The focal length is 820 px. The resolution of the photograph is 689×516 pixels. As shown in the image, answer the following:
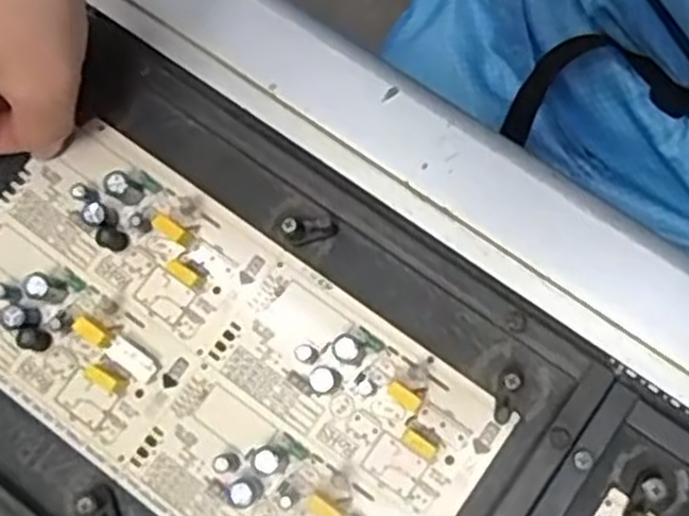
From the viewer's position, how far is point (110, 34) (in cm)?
34.2

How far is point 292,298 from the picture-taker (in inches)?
12.52

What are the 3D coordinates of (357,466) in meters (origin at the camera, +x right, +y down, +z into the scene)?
(0.005, 0.076, 0.302)

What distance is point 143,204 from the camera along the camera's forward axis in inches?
13.11

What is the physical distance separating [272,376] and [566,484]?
11.4 centimetres

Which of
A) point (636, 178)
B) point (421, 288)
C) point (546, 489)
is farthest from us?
point (636, 178)

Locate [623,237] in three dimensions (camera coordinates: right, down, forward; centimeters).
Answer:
(10.3, -0.8, 29.4)

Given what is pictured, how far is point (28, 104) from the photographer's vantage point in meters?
0.286

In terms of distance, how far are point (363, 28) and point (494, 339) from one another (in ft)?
3.091

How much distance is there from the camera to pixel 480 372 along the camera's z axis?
0.996 ft

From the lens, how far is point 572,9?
42.2cm

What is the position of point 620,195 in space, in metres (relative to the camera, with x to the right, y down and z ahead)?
(0.162, -0.036, 0.468)

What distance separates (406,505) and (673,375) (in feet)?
0.351

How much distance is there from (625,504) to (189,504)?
157 millimetres

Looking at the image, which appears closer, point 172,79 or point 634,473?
point 634,473

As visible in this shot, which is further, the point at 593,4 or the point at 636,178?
the point at 636,178

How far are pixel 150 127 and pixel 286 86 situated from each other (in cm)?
6.0

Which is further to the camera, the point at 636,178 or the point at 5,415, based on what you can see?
the point at 636,178

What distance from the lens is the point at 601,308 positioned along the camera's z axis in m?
0.295

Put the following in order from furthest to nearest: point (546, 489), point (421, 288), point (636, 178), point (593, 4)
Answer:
point (636, 178) > point (593, 4) > point (421, 288) > point (546, 489)

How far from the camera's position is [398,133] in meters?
0.315

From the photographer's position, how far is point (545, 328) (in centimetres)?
29.4

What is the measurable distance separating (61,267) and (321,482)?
13.2 centimetres
